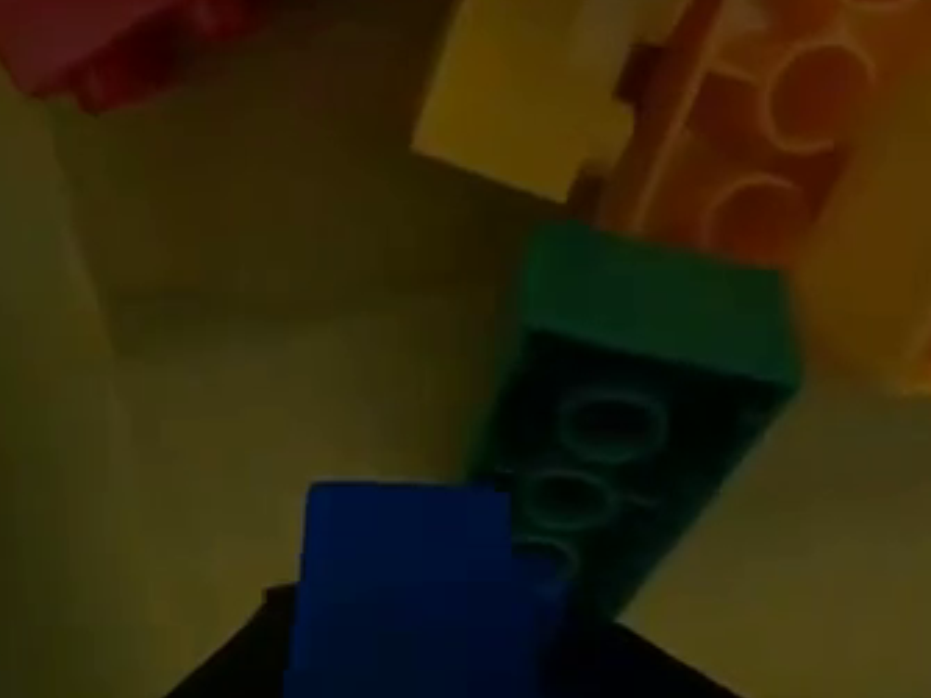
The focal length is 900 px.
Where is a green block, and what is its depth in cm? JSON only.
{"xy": [651, 376], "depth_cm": 10.0}
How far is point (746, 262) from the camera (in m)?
0.104
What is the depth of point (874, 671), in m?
0.172
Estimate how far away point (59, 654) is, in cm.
15.5
